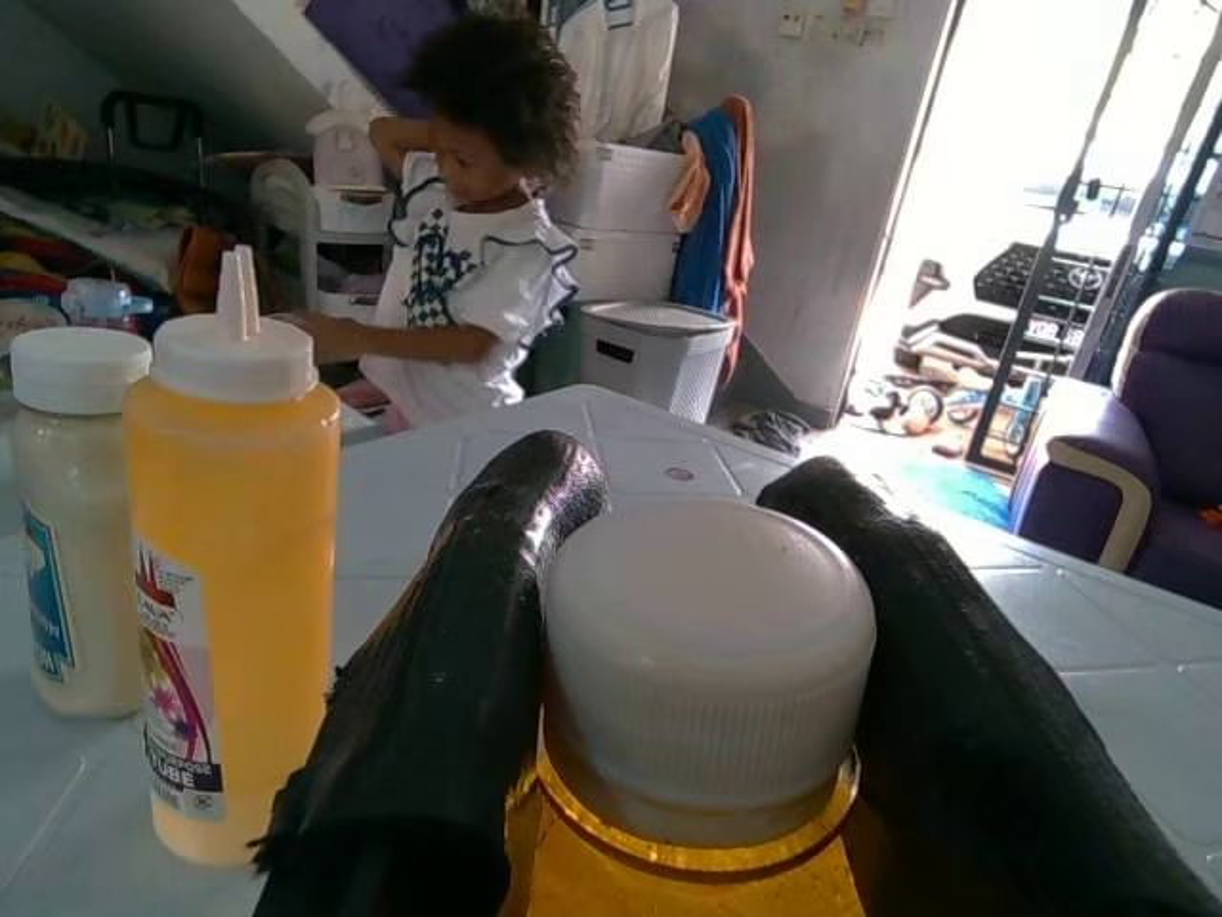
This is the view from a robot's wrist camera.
Operator: 57 mm of clearance, enough for the white cap @ column 711, row 625?
Robot: Yes.
Operator: Quick one: the squeeze bottle @ column 231, row 428 or the white cap @ column 711, row 625, which is farther out from the camera?
Robot: The squeeze bottle.
Operator: If I drew a straight line from the squeeze bottle @ column 231, row 428 to the white cap @ column 711, row 625, how long would it be?
Robot: About 158 mm.
